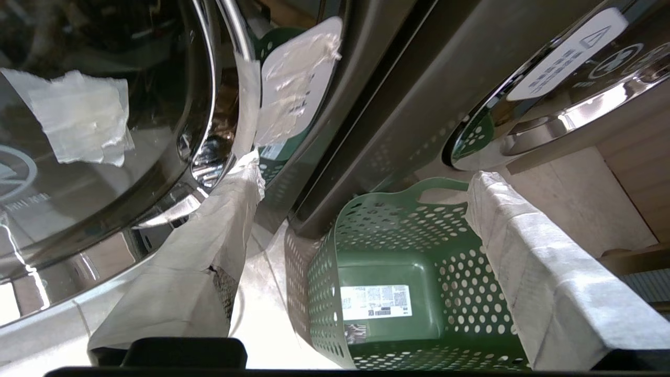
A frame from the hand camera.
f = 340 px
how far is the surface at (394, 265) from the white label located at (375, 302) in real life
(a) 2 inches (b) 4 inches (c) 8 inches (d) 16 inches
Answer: (b)
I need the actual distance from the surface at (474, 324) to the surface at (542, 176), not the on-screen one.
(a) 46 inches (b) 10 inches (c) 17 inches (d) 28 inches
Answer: (d)
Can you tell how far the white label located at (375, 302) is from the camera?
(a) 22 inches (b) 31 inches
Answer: (b)
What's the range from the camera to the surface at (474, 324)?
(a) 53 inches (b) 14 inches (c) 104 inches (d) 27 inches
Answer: (d)
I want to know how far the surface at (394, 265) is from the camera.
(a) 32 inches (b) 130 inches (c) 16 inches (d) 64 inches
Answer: (a)
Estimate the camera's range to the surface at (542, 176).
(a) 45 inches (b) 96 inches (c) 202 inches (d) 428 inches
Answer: (a)
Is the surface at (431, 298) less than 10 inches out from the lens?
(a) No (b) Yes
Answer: (a)
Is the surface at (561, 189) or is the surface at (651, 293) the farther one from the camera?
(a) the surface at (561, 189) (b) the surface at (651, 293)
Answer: (a)
